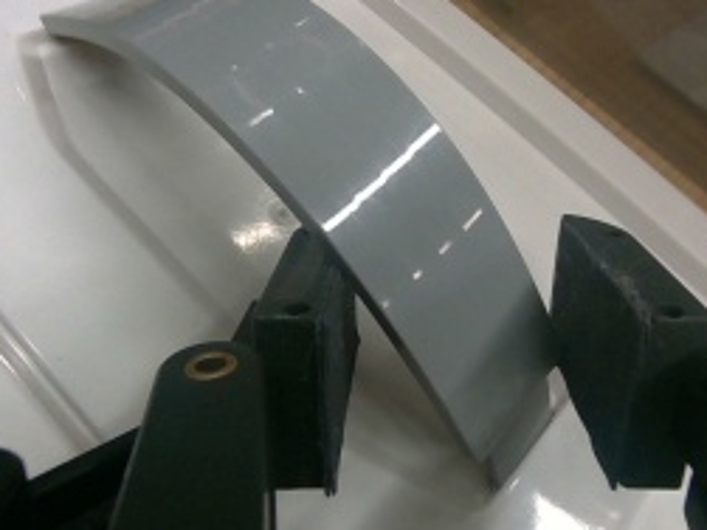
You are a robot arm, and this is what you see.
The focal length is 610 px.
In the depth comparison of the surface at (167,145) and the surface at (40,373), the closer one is the surface at (40,373).
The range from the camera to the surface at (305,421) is 7.4 cm.
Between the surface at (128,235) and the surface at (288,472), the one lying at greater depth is the surface at (128,235).
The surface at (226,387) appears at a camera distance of 6.5 cm.
